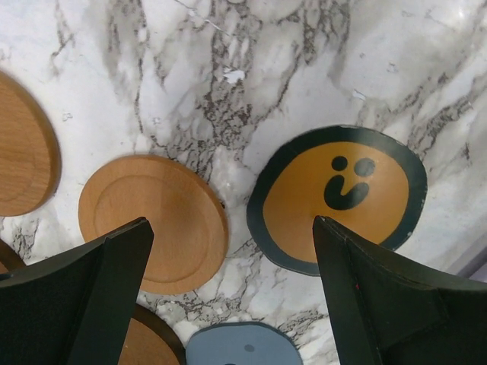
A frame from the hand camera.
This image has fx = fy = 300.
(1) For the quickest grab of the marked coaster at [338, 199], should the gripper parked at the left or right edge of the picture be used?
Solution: Right
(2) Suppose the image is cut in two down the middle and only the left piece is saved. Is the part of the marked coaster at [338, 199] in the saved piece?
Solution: No
